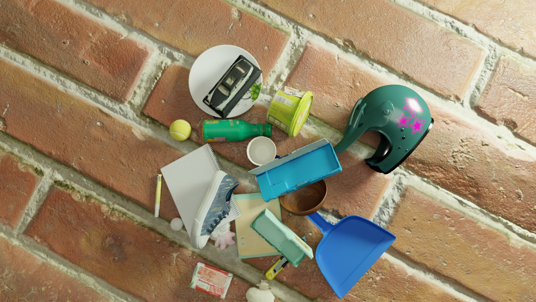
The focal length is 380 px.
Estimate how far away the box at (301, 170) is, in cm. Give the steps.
Opposite edges: (259, 186), (335, 153)
Actual size across the line of sight ≈ 23.6 cm
Size in the image = √((335 − 259)² + (186 − 153)²) = 83 px
Depth = focal length × actual size ÷ size in the image = 380 × 23.6 ÷ 83 = 108.0 cm
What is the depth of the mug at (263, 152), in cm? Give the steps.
Opposite edges: (246, 151), (276, 151)
Actual size across the line of sight ≈ 9.2 cm
Size in the image = 276 − 246 = 30 px
Depth = focal length × actual size ÷ size in the image = 380 × 9.2 ÷ 30 = 116.5 cm
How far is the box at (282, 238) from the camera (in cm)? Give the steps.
Opposite edges: (259, 214), (311, 259)
Actual size across the line of sight ≈ 19.7 cm
Size in the image = √((311 − 259)² + (259 − 214)²) = 69 px
Depth = focal length × actual size ÷ size in the image = 380 × 19.7 ÷ 69 = 108.5 cm
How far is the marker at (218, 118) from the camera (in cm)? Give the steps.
Opposite edges: (212, 116), (254, 105)
Actual size across the line of sight ≈ 13.7 cm
Size in the image = √((254 − 212)² + (116 − 105)²) = 43 px
Depth = focal length × actual size ÷ size in the image = 380 × 13.7 ÷ 43 = 121.1 cm
